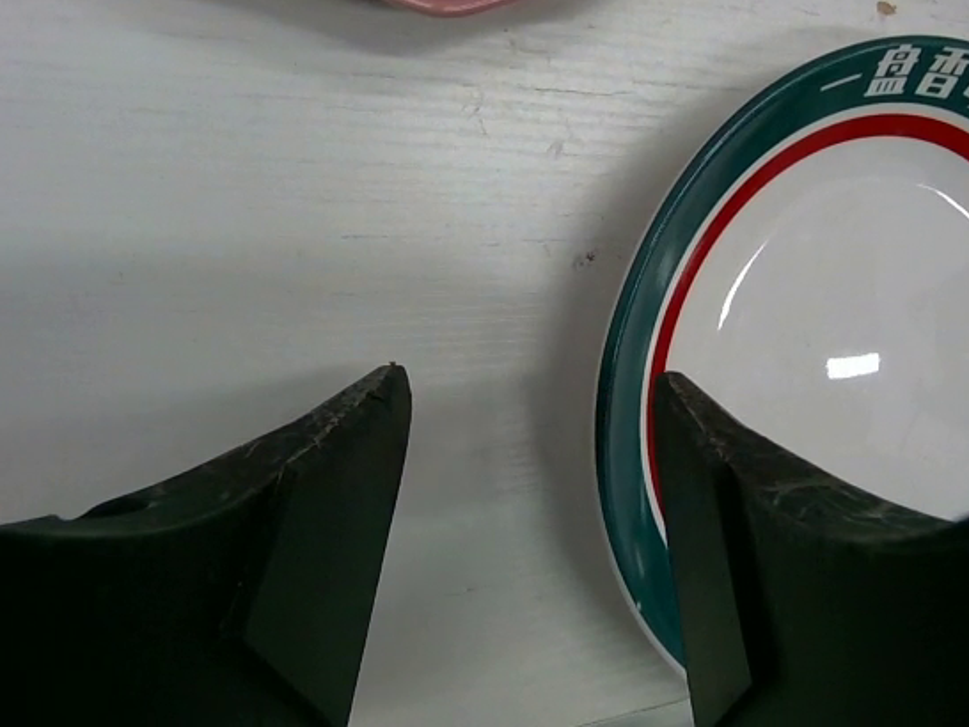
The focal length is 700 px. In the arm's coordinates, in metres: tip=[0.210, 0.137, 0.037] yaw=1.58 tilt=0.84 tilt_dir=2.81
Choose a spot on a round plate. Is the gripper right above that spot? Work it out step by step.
Round plate: pixel (888, 265)
Going straight down, the gripper lands at: (495, 364)
Offset right in the image: about 0.124 m
Offset up in the image: about 0.023 m
Image right, in the arm's axes = (cos(yaw), sin(yaw)) = (cos(1.58), sin(1.58)) = (-0.009, 1.000)
Image up, in the arm's axes = (-sin(yaw), cos(yaw)) = (-1.000, -0.009)
Move = offset right * image right + offset up * image up = 0.124 * (-0.009, 1.000) + 0.023 * (-1.000, -0.009) = (-0.024, 0.124) m
Target = tip + move = (0.210, 0.137) + (-0.024, 0.124) = (0.186, 0.261) m
Distance to move = sqrt((-0.024)^2 + 0.124^2) = 0.126 m
Lined up (within 0.02 m)? 0.126 >= 0.02, so no
